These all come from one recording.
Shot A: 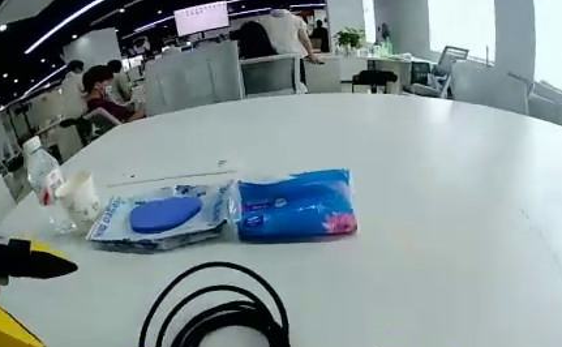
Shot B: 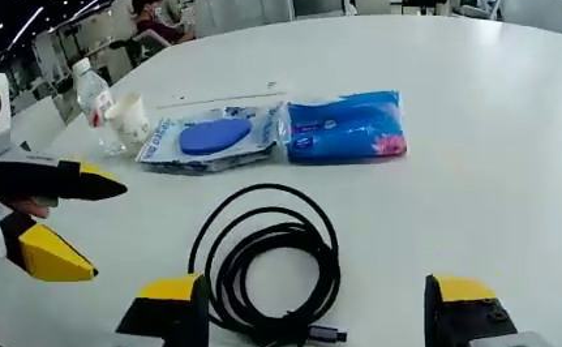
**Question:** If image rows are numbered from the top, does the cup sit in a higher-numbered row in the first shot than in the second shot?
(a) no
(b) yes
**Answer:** (b) yes

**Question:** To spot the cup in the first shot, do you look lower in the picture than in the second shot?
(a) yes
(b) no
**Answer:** (a) yes

